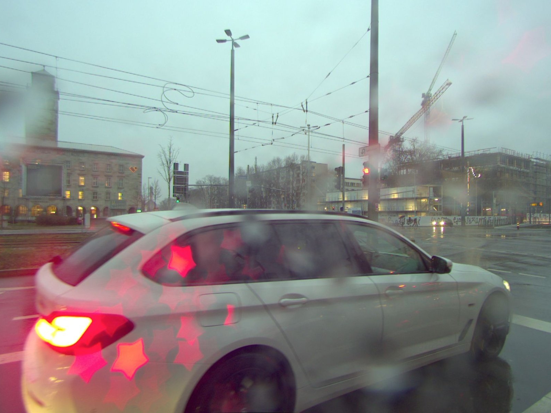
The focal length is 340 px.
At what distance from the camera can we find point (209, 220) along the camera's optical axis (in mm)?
2173

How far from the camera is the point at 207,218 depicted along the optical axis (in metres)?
2.19

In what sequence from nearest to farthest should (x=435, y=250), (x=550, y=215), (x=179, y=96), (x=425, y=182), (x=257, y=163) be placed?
(x=179, y=96) < (x=435, y=250) < (x=257, y=163) < (x=550, y=215) < (x=425, y=182)

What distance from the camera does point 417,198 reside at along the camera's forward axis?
77278mm

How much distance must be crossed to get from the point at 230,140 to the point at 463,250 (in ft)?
75.6

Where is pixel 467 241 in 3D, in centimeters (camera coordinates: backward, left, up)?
(-373, -204, -36)

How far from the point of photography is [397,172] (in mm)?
15075

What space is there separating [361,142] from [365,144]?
20cm

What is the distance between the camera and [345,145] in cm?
1562

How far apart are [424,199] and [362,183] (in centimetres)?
7038

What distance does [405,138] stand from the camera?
14.6m

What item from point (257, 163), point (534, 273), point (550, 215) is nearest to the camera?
point (534, 273)

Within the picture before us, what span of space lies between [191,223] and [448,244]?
9.71 ft

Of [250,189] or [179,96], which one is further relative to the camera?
[250,189]

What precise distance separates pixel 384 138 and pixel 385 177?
63.2 inches

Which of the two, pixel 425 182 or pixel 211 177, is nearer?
pixel 211 177

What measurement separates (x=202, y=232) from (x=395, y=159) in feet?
46.4

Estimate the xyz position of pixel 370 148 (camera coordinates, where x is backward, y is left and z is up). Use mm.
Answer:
(-15229, -4146, 2441)

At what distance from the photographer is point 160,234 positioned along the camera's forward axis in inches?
77.2

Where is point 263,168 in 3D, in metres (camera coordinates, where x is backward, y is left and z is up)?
(-23.80, 0.86, 2.59)

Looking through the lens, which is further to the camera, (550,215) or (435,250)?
(550,215)

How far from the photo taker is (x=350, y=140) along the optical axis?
51.2 ft

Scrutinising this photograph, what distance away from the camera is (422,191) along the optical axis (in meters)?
78.6
